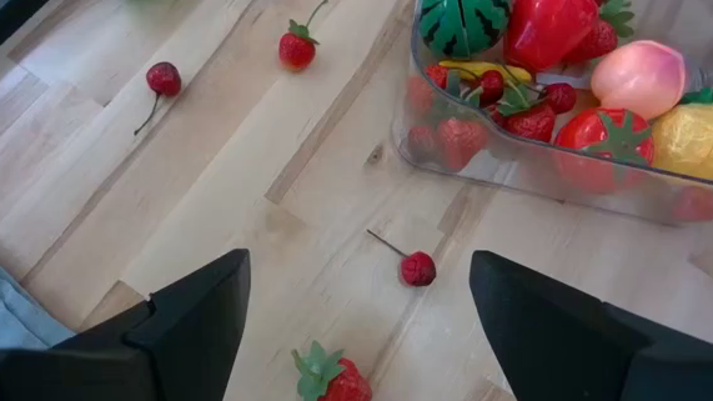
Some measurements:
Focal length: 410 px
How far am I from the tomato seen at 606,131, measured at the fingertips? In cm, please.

21.2 centimetres

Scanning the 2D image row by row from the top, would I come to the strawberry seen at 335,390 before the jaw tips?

no

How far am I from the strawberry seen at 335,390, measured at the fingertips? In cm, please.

14.2 centimetres

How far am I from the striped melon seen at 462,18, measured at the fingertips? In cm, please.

21.1 centimetres

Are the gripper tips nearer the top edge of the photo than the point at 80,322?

yes

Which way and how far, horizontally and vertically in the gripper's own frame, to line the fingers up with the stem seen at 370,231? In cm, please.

1.9 centimetres right, 5.9 centimetres down

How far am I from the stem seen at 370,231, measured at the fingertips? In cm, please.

16.1 centimetres

